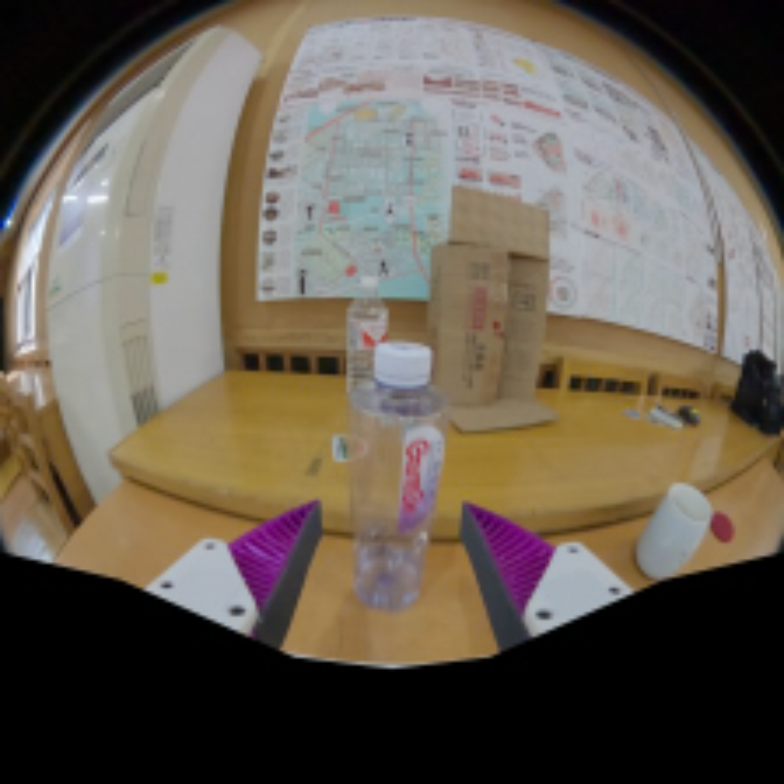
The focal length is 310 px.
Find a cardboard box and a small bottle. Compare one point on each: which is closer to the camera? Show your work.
Cardboard box: pixel (491, 278), depth ~ 48.0 cm
Small bottle: pixel (397, 425), depth ~ 16.3 cm
Comparison: 16.3 < 48.0
Closer to the camera: small bottle
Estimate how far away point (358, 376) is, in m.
0.536
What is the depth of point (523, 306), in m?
0.543
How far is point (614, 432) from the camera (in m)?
0.475
